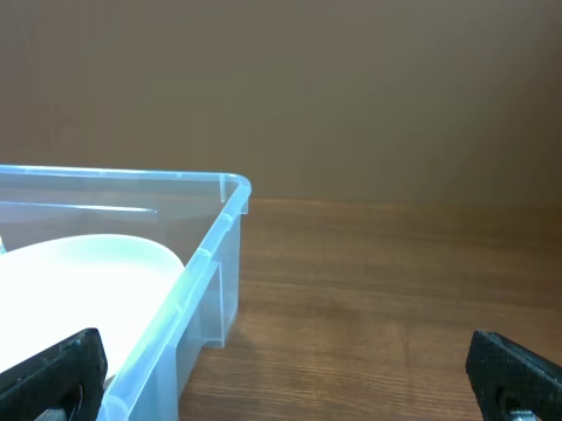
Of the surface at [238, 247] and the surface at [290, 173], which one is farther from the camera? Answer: surface at [290, 173]
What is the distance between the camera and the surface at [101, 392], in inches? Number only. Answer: 3.7
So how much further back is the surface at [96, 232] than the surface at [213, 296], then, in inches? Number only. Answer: 3.0
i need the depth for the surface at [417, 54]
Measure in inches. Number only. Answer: 20.5
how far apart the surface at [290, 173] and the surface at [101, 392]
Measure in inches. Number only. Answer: 21.6
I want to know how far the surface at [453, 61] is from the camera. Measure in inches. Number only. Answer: 20.4
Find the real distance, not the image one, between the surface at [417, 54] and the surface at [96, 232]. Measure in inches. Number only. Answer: 18.4
